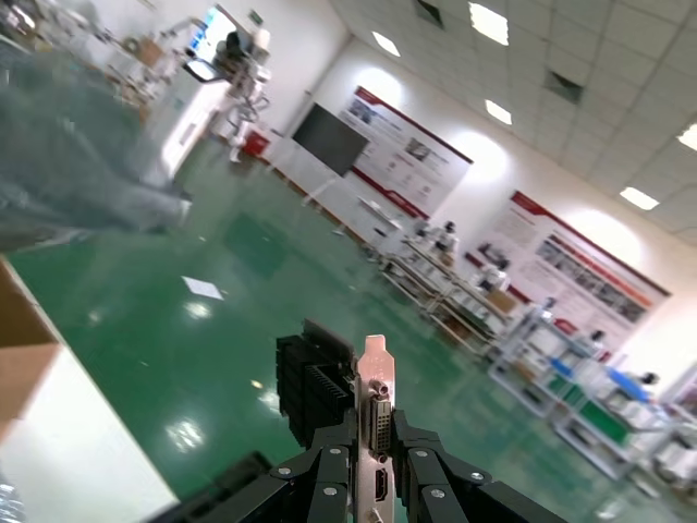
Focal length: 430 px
In camera coordinates, point (x=156, y=134) has a depth of 294 cm.
Seen from the camera, of point (x=623, y=232) and the box at pixel (x=27, y=349) the further one is point (x=623, y=232).
Given point (x=411, y=359) and point (x=402, y=205), the farther one from the lens is point (x=402, y=205).
Looking through the camera, point (x=645, y=143) is about 538 cm away.
The camera sees point (x=487, y=341) at a depth of 663 cm.
